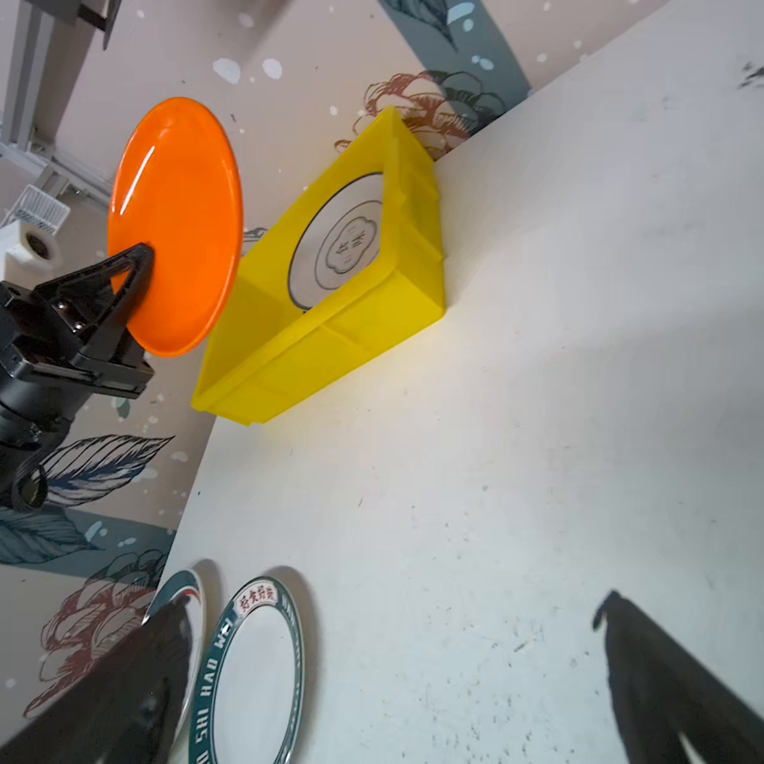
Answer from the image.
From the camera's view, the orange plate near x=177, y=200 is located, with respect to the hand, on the left.
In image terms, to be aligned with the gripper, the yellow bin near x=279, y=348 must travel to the right.
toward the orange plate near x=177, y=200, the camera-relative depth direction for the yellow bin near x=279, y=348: closer
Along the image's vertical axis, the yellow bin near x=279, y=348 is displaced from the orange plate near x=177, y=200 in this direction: down.
